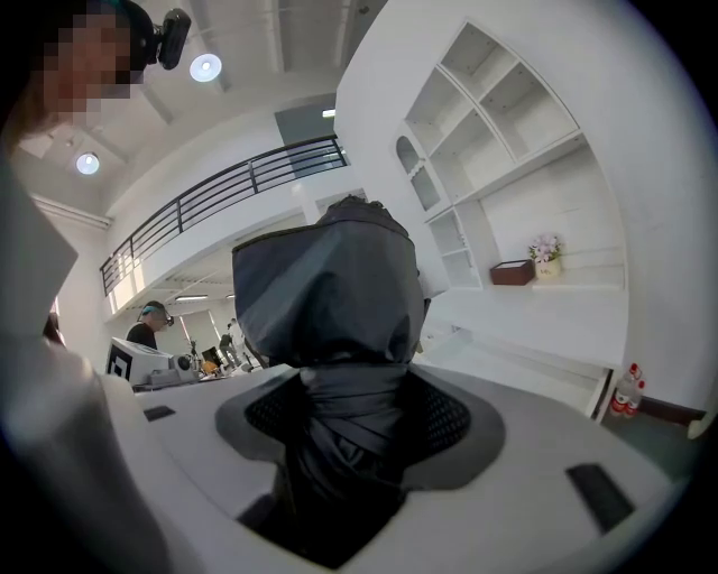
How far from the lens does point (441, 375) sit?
8.2cm

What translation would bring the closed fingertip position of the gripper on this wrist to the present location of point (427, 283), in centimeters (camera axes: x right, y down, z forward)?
(78.6, -5.2, 174.7)

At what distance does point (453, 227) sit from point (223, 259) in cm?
402.1

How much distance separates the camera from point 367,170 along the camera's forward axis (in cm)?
206.6

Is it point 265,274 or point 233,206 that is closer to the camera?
point 265,274

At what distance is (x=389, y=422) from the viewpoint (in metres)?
0.080

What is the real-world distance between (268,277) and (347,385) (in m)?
0.072

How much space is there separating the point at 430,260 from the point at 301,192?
2.008 m

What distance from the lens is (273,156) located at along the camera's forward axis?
2.331 metres

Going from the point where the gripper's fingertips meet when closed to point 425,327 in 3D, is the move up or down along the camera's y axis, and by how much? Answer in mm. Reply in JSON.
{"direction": "down", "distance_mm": 211}

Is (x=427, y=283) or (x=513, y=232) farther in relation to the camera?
(x=427, y=283)

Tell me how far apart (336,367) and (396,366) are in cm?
3.6

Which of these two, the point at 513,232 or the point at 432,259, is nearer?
the point at 513,232

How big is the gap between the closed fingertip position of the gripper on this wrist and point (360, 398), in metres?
0.028

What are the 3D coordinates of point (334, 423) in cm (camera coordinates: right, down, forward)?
(-1.4, 7.8, 7.8)

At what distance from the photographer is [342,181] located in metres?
2.364

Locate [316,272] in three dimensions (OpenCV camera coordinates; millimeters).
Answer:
(-21, -5, 83)

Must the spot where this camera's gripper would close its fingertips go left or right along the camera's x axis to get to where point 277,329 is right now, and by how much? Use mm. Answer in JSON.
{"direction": "left", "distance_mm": 35}

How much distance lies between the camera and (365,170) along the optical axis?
2116 mm

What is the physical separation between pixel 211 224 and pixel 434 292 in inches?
123.83

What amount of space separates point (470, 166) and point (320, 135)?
10.195 feet

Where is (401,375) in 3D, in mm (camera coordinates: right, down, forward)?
(25, 56, 93)

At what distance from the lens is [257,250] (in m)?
0.086

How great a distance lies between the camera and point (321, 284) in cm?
8.4

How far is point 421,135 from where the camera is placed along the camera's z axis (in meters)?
0.802

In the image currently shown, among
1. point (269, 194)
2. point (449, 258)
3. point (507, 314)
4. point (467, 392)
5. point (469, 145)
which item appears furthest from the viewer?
point (269, 194)

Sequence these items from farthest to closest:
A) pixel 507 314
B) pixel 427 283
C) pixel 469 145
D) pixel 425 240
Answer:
1. pixel 427 283
2. pixel 425 240
3. pixel 469 145
4. pixel 507 314
